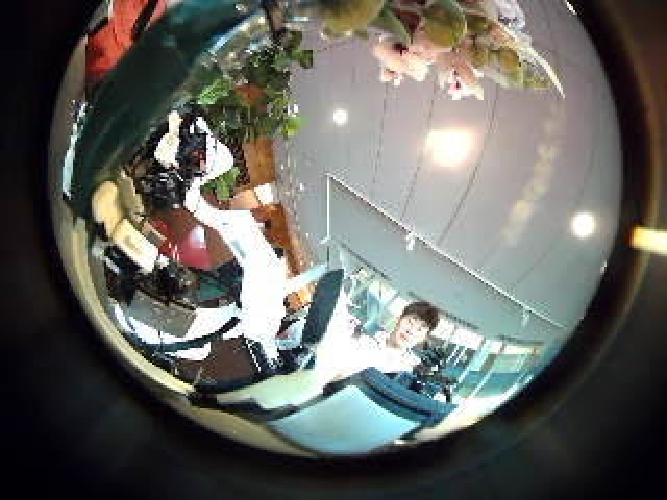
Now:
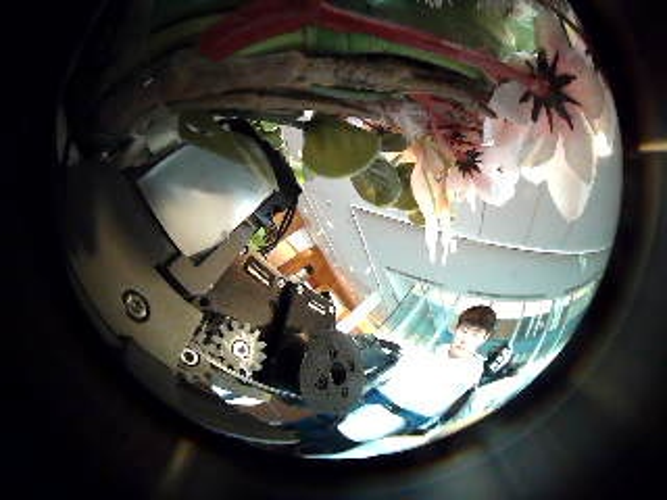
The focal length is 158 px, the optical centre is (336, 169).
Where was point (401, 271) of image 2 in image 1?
[353, 252]
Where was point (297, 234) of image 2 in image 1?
[265, 187]
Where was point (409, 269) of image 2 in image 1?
[361, 252]
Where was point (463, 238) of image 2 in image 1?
[422, 241]
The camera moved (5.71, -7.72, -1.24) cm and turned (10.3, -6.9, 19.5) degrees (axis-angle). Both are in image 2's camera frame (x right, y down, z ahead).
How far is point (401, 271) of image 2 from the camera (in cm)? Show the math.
Same point in image 1: (353, 252)
Lens distortion: too large to triangulate
Depth by eye ≈ 275.9 cm
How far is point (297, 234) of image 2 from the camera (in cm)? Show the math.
Same point in image 1: (265, 187)
Lens distortion: small
With the camera's turn undone = (265, 187) rotated by (-10.3, 6.9, -19.5) degrees = (298, 235)
Parallax in x = 298 − 297 = 1 px, too small to triangulate
Depth by eye ≈ 720.8 cm
